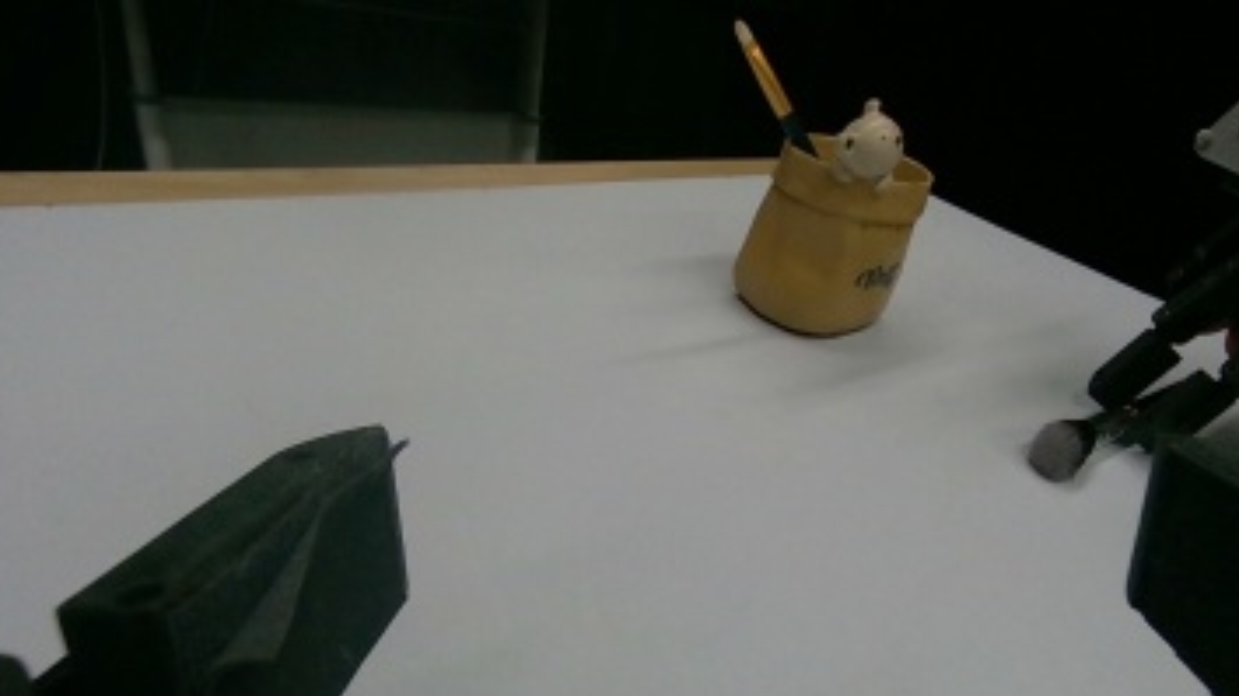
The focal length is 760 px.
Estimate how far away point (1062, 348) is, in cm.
42.5
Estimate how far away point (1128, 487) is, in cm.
31.3
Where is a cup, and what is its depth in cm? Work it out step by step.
Location: (824, 246)
Edges: (791, 331), (855, 180)
Apparent span = sqrt((855 - 791)^2 + (331 - 180)^2) = 164 px
Actual span ≈ 7.3 cm
Distance from the camera = focal length * actual span / apparent span = 760 * 7.3 / 164 = 33.8 cm
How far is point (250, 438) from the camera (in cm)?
22.8
